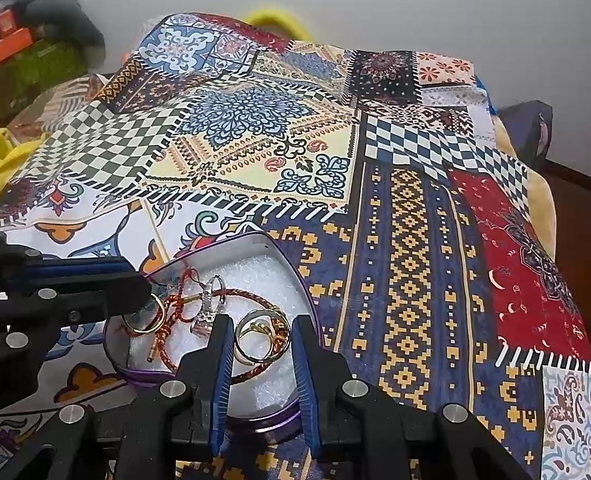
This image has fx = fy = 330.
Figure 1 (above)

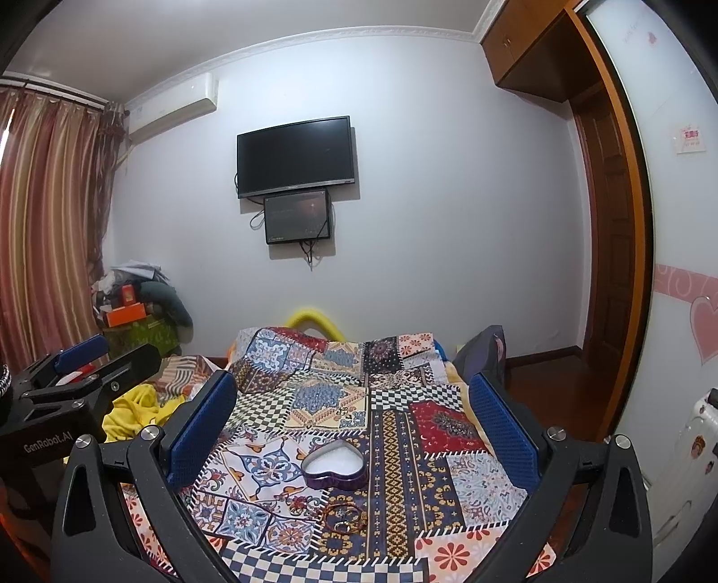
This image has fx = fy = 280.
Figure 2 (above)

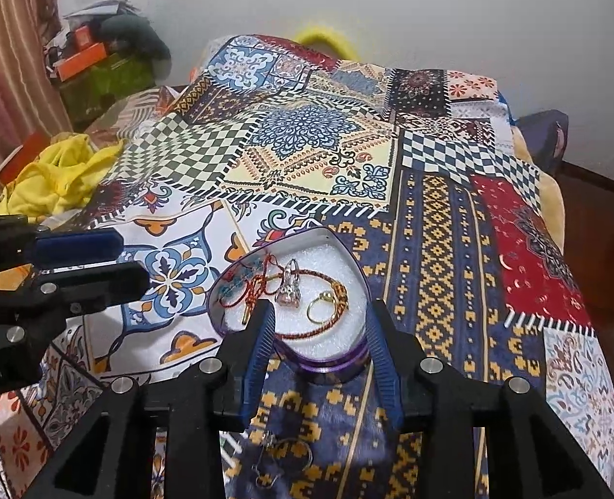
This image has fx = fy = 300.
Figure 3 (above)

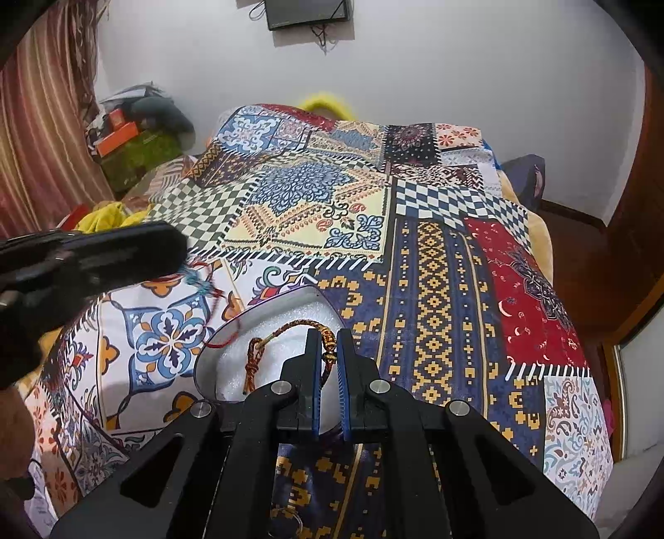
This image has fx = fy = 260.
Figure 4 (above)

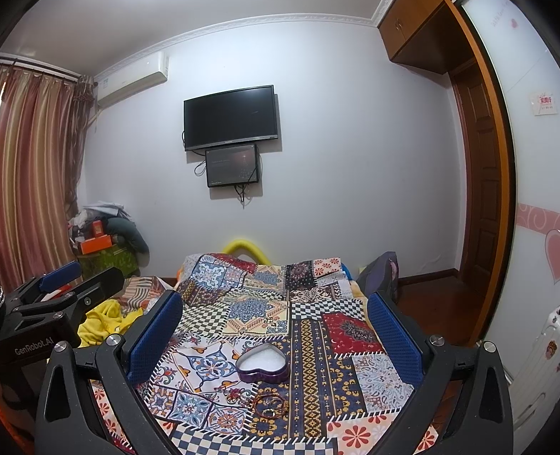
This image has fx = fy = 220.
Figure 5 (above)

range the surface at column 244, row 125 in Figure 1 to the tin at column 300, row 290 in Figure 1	19.2 centimeters
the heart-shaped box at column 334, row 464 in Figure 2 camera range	37.6 centimeters
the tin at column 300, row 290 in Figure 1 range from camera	14.7 centimeters
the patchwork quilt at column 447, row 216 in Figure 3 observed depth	23.9 centimeters
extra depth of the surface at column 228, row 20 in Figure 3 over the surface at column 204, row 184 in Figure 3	83.2 centimeters
